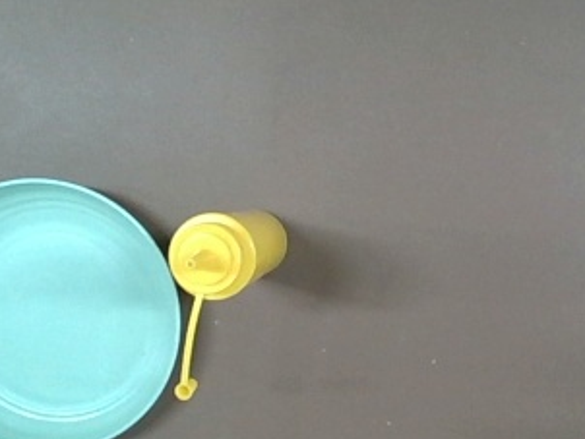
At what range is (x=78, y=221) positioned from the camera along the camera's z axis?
0.565 meters

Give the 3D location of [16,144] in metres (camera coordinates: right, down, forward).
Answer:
(-0.198, -0.054, 0.578)

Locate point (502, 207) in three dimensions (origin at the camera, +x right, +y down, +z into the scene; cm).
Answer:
(15.1, -0.8, 52.6)

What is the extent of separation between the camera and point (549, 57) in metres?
0.516

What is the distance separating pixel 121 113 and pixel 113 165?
3.8 cm

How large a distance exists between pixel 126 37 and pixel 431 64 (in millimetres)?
217

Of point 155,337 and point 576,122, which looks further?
point 155,337

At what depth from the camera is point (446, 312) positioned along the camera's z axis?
1.759 ft

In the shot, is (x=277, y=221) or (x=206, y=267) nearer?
(x=206, y=267)

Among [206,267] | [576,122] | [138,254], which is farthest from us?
[138,254]

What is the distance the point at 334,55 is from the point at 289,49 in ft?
0.104

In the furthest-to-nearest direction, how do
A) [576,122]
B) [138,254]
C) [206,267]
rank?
[138,254] > [576,122] > [206,267]

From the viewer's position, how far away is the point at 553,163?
519 millimetres

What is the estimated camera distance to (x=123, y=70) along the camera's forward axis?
563mm

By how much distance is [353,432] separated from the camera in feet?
1.809

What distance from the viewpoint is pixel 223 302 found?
0.561 meters

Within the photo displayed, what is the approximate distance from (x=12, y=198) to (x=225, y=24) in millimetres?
196

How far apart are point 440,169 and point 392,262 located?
0.248 feet

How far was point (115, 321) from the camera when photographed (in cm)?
56.7

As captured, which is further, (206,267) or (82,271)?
(82,271)

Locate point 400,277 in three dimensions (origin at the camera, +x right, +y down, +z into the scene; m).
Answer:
(0.079, 0.042, 0.540)

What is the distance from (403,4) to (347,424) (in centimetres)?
30.7

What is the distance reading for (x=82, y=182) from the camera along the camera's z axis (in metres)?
0.572
